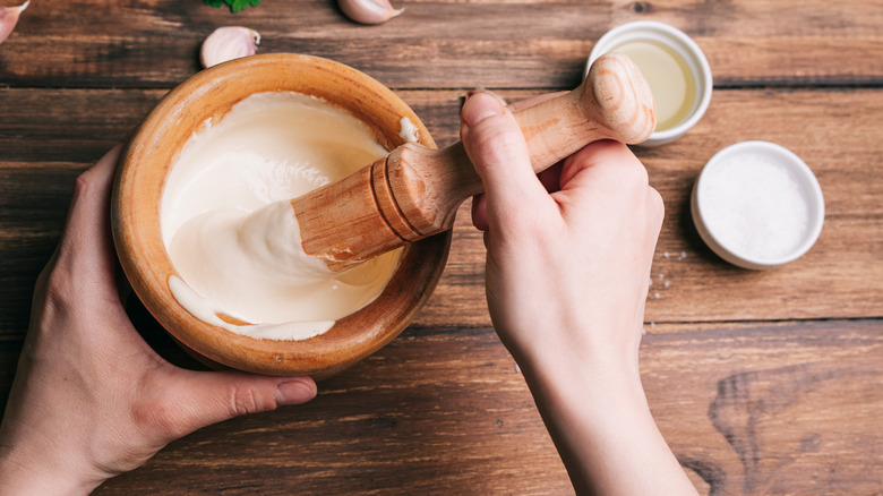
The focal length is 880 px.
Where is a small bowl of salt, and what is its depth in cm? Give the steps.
Pixel: (757, 205)
Opposite edges: (699, 178), (820, 232)
Apparent span = √((820 - 699)² + (232 - 178)²) = 133 px
Physical span ≈ 6.9 cm
Distance = focal length × physical span / apparent span = 880 × 6.9 / 133 = 45.7 cm
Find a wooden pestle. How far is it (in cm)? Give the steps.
Pixel: (451, 176)
Opposite edges: (305, 240), (648, 87)
Apparent span = √((648 - 305)² + (240 - 87)²) = 376 px
Physical span ≈ 14.0 cm
Distance = focal length × physical span / apparent span = 880 × 14.0 / 376 = 32.8 cm
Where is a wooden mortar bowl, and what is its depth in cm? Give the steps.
Pixel: (165, 153)
Opposite edges: (186, 82), (352, 364)
Apparent span = √((352 - 186)² + (364 - 82)²) = 327 px
Physical span ≈ 12.7 cm
Distance = focal length × physical span / apparent span = 880 × 12.7 / 327 = 34.2 cm
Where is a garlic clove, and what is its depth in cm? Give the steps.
Pixel: (229, 44)
Opposite edges: (199, 54), (259, 34)
Apparent span = √((259 - 199)² + (54 - 34)²) = 63 px
Physical span ≈ 3.2 cm
Distance = focal length × physical span / apparent span = 880 × 3.2 / 63 = 44.7 cm
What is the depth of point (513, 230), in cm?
32.0
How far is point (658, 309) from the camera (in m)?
0.450
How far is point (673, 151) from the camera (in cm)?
46.6
